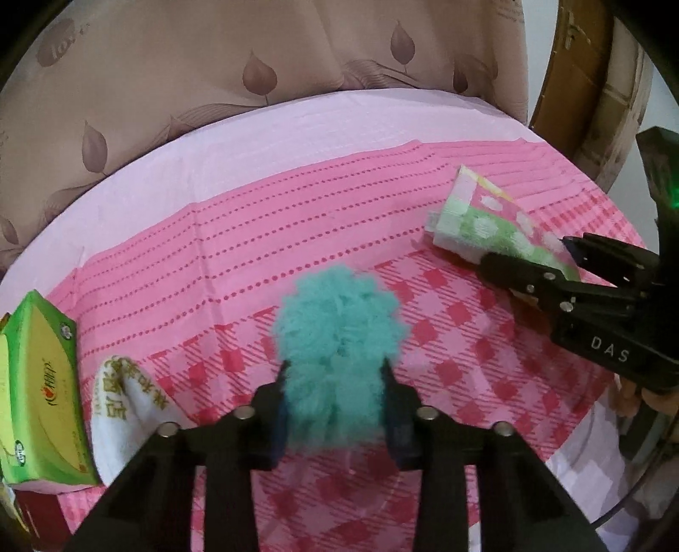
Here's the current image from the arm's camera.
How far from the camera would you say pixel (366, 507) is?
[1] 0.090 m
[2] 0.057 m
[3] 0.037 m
[1] 0.090 m
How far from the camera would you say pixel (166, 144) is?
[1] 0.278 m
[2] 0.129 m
[1] 0.278 m
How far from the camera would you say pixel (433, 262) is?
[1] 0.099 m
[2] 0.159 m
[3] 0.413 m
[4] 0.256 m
[2] 0.159 m
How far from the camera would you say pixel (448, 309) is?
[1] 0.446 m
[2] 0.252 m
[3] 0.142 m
[3] 0.142 m
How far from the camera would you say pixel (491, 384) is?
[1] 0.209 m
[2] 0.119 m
[2] 0.119 m
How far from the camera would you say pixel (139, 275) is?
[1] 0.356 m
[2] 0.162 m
[2] 0.162 m
